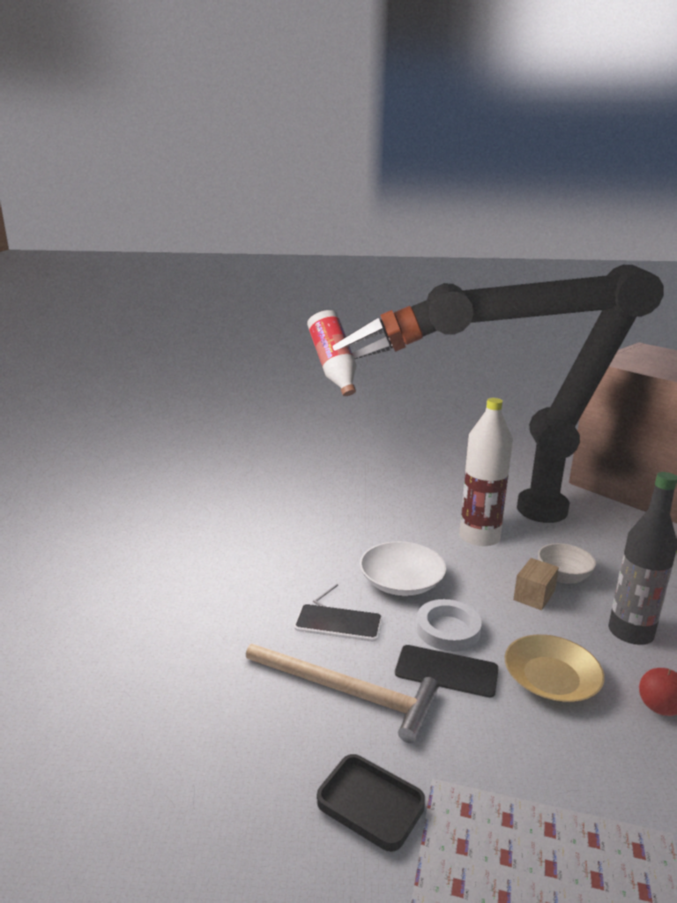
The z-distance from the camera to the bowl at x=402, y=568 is 1.34 m.
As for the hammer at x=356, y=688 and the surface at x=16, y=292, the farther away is the surface at x=16, y=292.
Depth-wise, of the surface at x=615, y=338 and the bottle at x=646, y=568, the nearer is the bottle at x=646, y=568.
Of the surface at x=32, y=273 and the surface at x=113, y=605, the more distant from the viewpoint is the surface at x=32, y=273.
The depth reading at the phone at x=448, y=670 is 1.07 m.
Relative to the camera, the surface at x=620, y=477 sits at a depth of 1.60 m.
